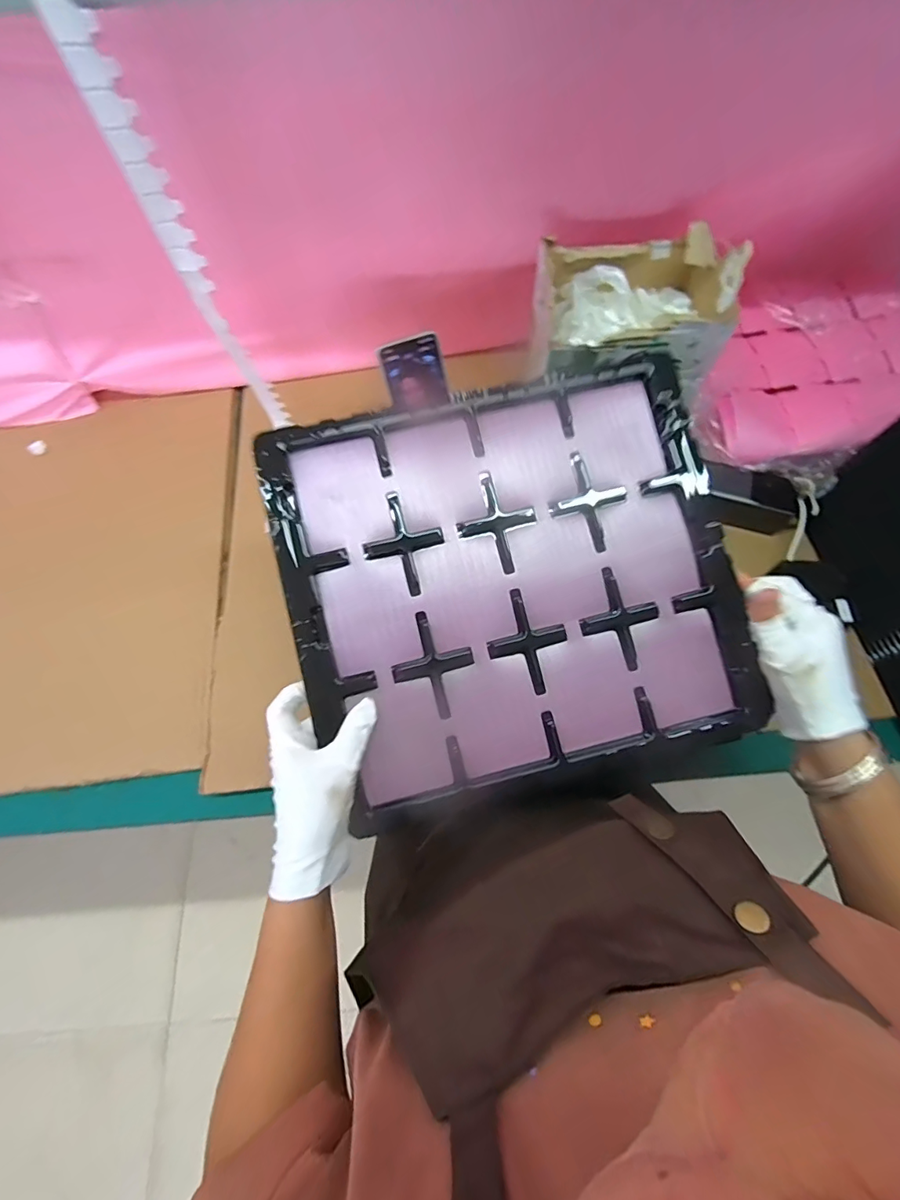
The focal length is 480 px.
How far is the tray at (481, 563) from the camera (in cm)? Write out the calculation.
Edges: (294, 648), (723, 530)
True size ≈ 37.8 cm
Size in the image = √((723 − 294)² + (648 − 530)²) = 445 px
Depth = focal length × true size / size in the image = 480 × 37.8 / 445 = 40.8 cm
